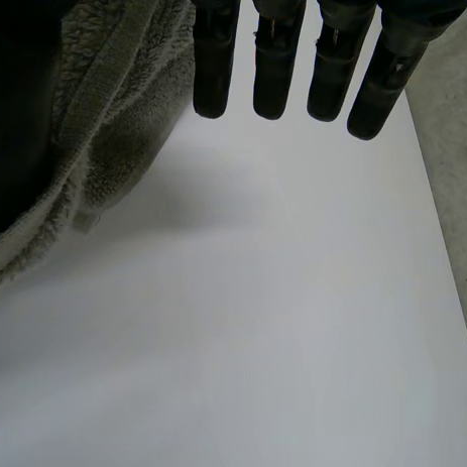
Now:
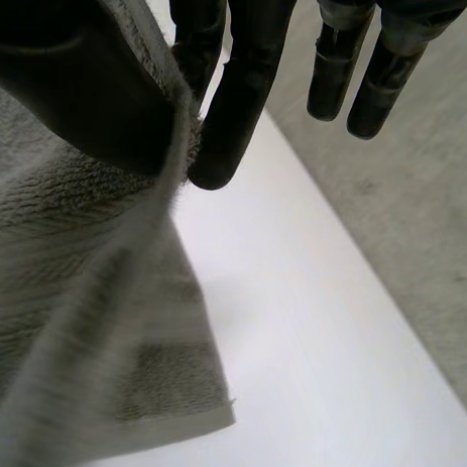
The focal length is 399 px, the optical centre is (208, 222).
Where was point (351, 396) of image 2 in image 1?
[386, 365]
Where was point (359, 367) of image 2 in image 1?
[402, 339]
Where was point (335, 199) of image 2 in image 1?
[433, 157]
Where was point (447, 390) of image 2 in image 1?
out of view
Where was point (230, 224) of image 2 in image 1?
[321, 161]
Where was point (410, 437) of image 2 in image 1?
[427, 414]
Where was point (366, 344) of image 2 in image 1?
[415, 318]
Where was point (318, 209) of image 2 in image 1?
[411, 164]
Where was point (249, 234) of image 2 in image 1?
[337, 177]
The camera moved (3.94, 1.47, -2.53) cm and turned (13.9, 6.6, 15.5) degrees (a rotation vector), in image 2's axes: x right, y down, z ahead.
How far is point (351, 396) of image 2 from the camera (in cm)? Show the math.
Match in image 1: (386, 365)
Lens distortion: small
With the camera's turn undone = (386, 365) rotated by (-13.9, -6.6, -15.5) degrees = (396, 422)
Shift in x = 396 - 351 = 45 px
Pixels from centre = 396 - 208 = 188 px
Depth = (focal length * move right - pixels from centre * move ahead) / shift = (399 * 3.94 - 188 * (-2.53)) / 45 = (1572.06 - (-475.64)) / 45 = 2047.7 / 45 = 45.5 cm
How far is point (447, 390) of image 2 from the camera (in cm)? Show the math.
Match in image 1: out of view, so can't triangulate
Estimated depth: about 61.5 cm
